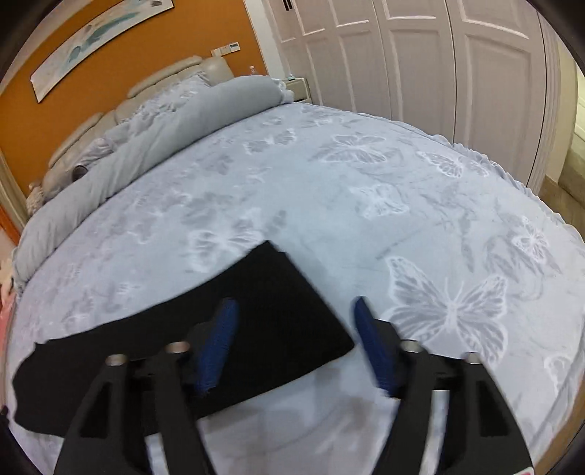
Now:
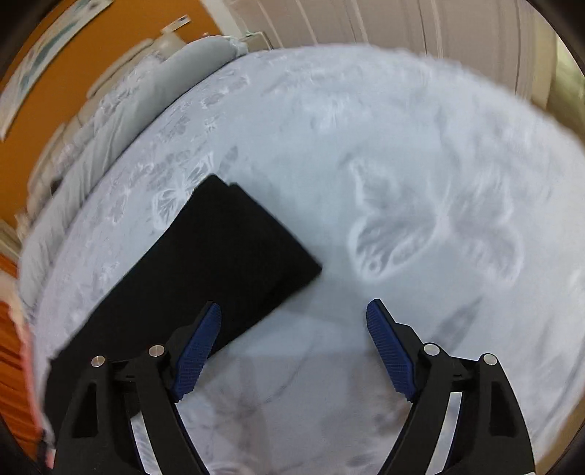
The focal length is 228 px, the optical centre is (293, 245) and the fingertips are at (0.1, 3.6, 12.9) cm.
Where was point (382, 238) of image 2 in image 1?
[405, 326]
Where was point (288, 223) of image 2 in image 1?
[331, 300]
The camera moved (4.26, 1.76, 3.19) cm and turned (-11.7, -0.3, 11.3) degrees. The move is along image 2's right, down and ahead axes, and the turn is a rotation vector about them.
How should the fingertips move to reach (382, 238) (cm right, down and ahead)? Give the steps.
In image 1: (405, 326)
Lens distortion: too large to triangulate
Depth ≈ 13.4 cm
Right of the camera ≈ 5.6 cm
Down from the camera ≈ -0.5 cm
Offset = (right, down, depth) - fingertips = (5.6, -0.5, 13.4) - (0.1, 3.6, 12.9) = (5.5, -4.1, 0.5) cm
Between the fingers? no
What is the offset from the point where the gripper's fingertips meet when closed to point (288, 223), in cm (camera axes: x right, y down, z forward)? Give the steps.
In image 1: (331, 300)
Lens distortion: small
Corrected for the turn = (331, 300) rotated by (11.7, 0.3, -11.3) degrees = (337, 244)
Parallax in x = 337 - 288 = 49 px
Pixels from centre = 337 - 293 = 44 px
Depth = (focal length * move right - pixels from centre * move ahead) / parallax = (228 * 4.26 - 44 * 3.19) / 49 = (971.28 - 140.36) / 49 = 830.92 / 49 = 17.0 cm
Right of the camera = (x - centre x) * depth / focal length = (288 - 293) * 17.0 / 228 = -0.4 cm
Down from the camera = (y - centre y) * depth / focal length = (223 - 245) * 17.0 / 228 = -1.6 cm
Offset = (right, down, depth) - fingertips = (-0.4, -1.6, 17.0) - (0.1, 3.6, 12.9) = (-0.5, -5.2, 4.1) cm
Between the fingers? no
